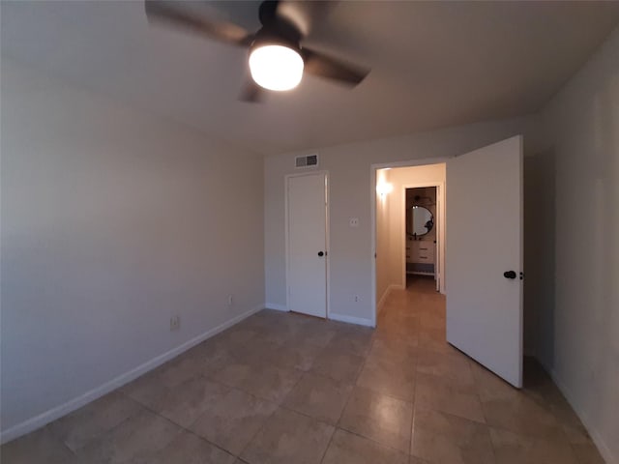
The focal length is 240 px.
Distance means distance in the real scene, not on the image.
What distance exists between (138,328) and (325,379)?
1691 millimetres

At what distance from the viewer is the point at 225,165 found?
2918 mm

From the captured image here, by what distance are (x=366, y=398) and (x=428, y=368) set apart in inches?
29.0

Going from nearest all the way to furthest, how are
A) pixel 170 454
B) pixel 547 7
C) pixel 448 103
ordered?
pixel 547 7, pixel 170 454, pixel 448 103

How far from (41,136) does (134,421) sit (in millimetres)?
1997

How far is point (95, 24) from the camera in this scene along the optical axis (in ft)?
3.94

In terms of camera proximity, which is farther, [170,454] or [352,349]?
[352,349]

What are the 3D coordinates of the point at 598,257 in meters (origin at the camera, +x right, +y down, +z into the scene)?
(1.72, 0.15, 1.41)

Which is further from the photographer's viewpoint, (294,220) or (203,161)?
(294,220)

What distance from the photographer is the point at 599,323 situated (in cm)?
141

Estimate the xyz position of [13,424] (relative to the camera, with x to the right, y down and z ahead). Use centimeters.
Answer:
(-183, 119, 146)

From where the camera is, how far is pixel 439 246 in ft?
15.2

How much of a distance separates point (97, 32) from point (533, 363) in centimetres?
400

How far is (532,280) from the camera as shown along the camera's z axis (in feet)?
7.33

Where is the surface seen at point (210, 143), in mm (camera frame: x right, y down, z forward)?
(-1130, -1009, 2705)

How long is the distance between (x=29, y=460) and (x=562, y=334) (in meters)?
3.61

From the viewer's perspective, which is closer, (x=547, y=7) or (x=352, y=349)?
(x=547, y=7)

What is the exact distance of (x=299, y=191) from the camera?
3.40 meters

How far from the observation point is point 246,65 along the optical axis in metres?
1.51

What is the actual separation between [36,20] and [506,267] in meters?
3.35

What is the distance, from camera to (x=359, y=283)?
120 inches

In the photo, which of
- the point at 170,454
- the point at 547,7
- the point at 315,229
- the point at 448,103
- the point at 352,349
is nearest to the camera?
the point at 547,7

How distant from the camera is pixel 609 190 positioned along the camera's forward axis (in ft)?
4.36
